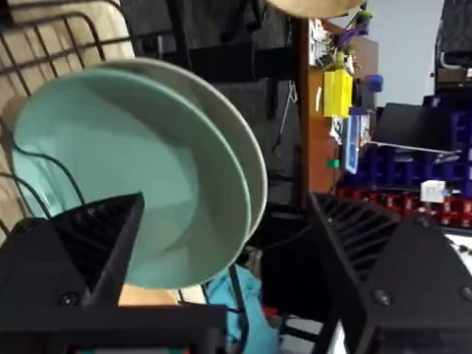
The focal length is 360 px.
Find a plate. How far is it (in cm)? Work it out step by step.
Location: (124, 168)
Edge pixels: (70, 75), (221, 270)
Size in the image = sqrt((221 - 70)**2 + (270 - 75)**2) = 247 px
Actual size ~ 17.0 cm
Depth = focal length * actual size / size in the image = 360 * 17.0 / 247 = 24.8 cm
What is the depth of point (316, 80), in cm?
130.5
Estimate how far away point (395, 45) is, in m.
3.050
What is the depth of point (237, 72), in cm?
140.3
